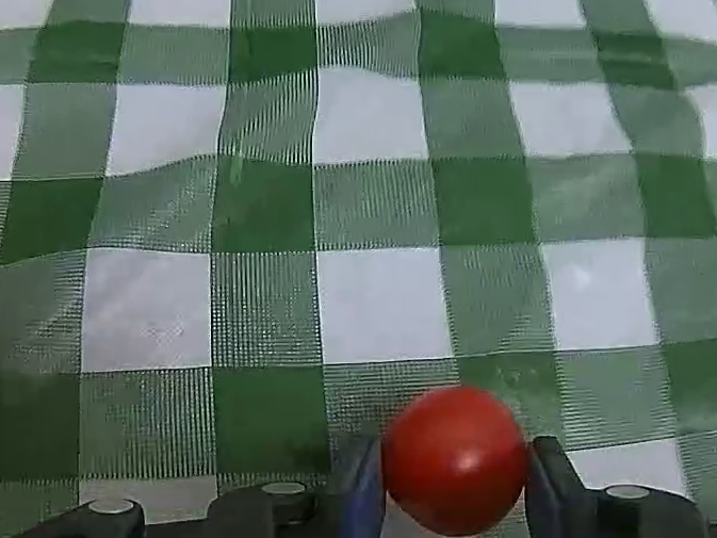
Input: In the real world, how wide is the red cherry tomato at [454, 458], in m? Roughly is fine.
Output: 0.03
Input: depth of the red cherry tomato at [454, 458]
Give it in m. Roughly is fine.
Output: 0.14
